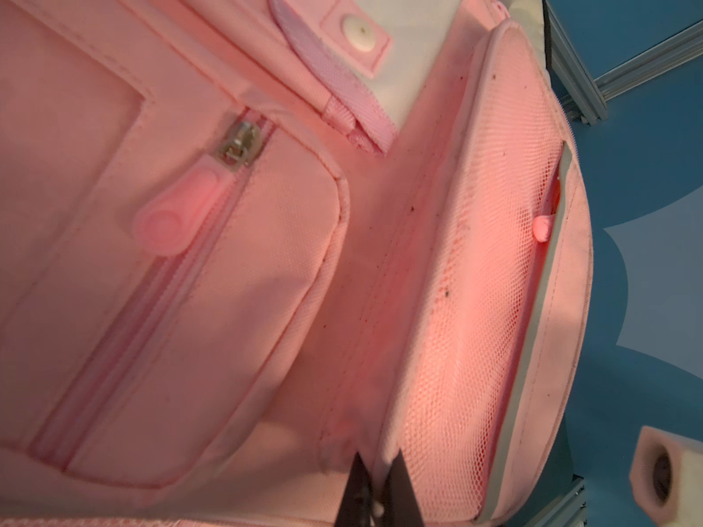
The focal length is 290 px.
* **the silver zip slider maximum length:** 1.4 centimetres
* **the silver zip slider depth estimate:** 8.0 centimetres
* **camera depth of the zipper track:** 7.3 centimetres
